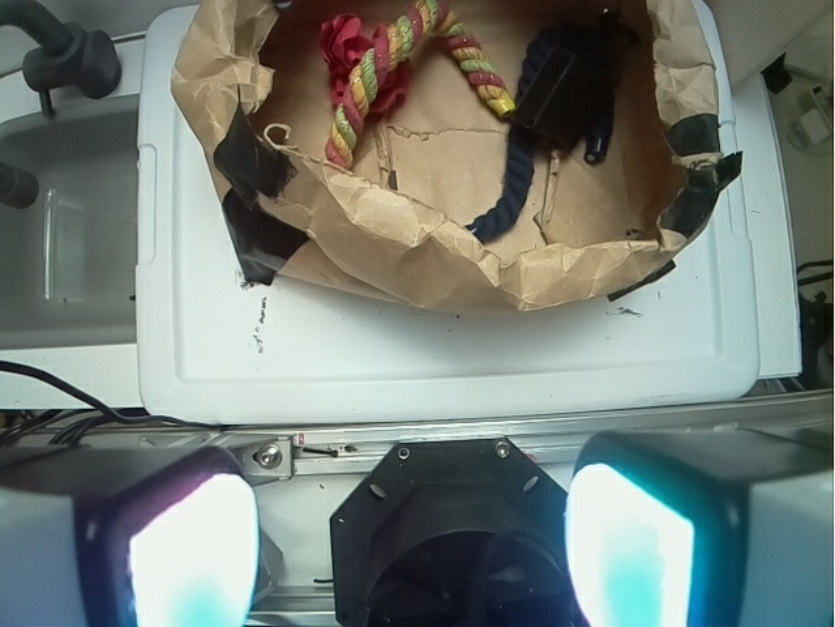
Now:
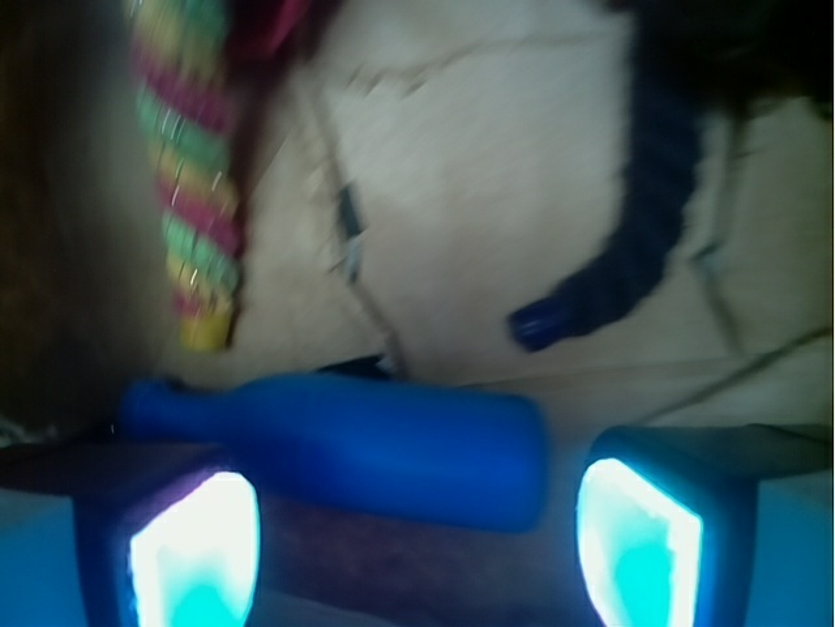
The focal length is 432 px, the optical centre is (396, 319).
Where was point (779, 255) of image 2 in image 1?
[571, 218]
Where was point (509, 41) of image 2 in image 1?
[463, 128]
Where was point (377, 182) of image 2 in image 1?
[406, 171]
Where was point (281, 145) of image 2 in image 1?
[369, 150]
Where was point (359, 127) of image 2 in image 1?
[402, 149]
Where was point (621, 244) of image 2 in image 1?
[502, 205]
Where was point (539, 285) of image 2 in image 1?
[468, 219]
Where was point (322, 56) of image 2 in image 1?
[392, 123]
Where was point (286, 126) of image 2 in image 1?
[373, 144]
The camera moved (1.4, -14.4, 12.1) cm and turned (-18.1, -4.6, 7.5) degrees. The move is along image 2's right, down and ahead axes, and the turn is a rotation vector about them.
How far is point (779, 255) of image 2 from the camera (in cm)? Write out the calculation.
Match in image 1: (571, 218)
Lens distortion: too large to triangulate
Depth by eye ≈ 10.8 cm
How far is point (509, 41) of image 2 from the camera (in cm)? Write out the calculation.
Match in image 1: (463, 128)
Lens distortion: too large to triangulate
Depth by eye ≈ 10.4 cm
